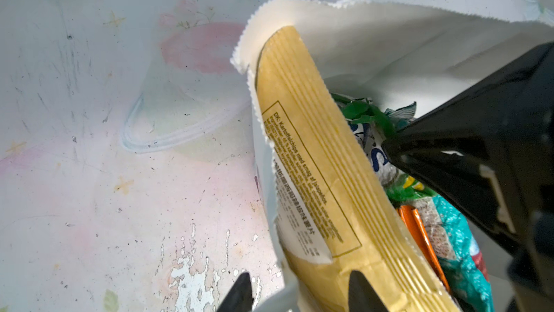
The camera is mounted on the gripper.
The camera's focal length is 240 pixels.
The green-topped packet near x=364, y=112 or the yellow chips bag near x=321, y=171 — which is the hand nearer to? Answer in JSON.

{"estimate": "yellow chips bag"}

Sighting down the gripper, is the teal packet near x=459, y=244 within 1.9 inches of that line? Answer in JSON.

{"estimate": false}

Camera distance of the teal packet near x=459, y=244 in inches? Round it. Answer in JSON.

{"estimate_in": 6}

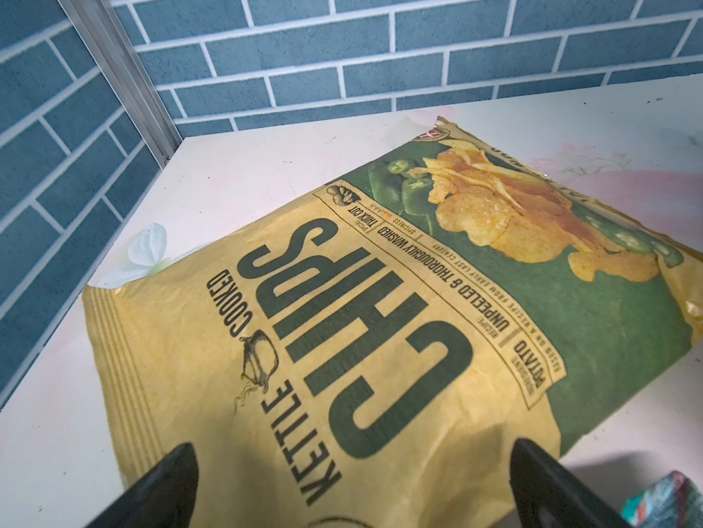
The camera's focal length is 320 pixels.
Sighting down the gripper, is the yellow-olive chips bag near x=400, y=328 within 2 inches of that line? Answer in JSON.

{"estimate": true}

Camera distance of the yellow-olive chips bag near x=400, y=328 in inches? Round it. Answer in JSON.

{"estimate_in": 5}

